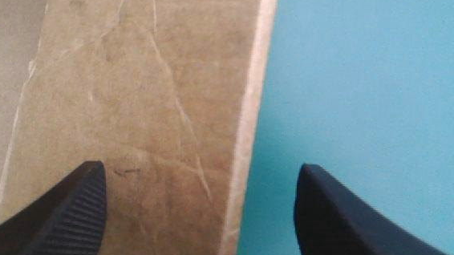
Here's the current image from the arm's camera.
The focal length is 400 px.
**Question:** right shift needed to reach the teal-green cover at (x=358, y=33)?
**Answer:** Yes

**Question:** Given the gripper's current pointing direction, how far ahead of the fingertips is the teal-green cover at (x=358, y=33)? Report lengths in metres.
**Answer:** 0.102 metres

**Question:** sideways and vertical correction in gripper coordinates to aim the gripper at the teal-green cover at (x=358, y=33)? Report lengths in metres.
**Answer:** Right 0.083 metres, up 0.026 metres

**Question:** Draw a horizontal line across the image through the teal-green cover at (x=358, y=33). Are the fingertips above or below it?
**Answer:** Below

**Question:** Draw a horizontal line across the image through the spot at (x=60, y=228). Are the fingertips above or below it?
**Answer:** Above

